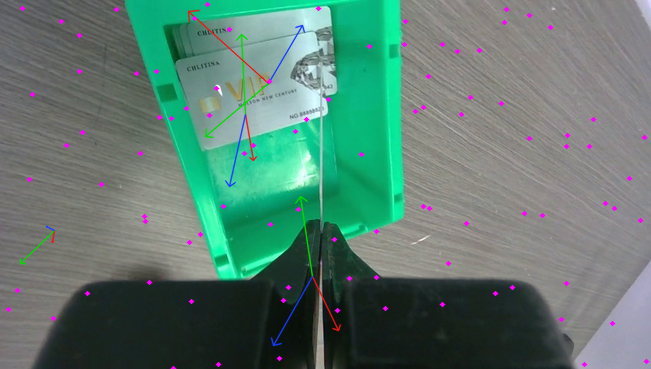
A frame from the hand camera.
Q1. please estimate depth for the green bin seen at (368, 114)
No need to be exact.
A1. 8 in

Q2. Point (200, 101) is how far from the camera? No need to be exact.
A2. 7 in

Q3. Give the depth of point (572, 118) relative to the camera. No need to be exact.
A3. 15 in

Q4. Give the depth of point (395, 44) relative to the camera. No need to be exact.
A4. 7 in

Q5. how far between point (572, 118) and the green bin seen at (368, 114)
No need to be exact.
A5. 13 in

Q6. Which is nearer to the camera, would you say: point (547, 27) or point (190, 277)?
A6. point (190, 277)

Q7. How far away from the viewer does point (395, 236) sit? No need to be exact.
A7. 13 in

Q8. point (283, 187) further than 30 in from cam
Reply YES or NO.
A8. NO

